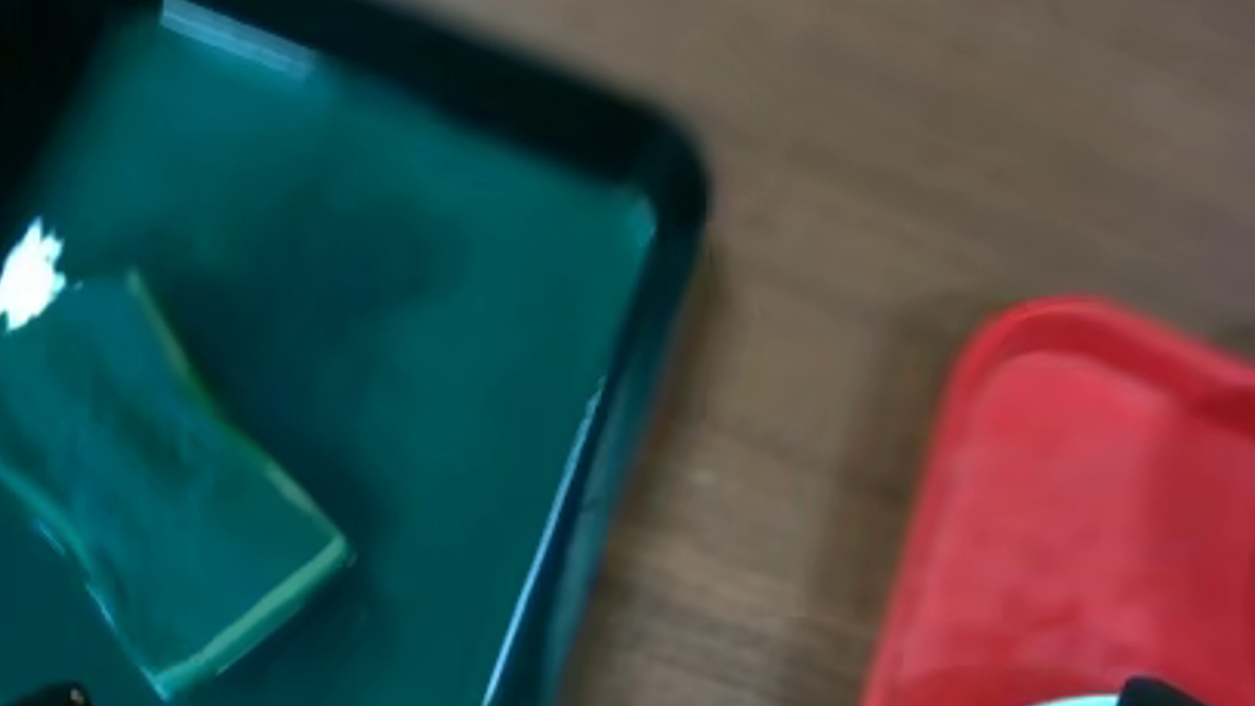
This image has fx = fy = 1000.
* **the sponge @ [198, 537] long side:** 0.091 metres.
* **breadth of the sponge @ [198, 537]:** 0.045 metres.
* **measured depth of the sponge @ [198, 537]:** 0.228 metres.
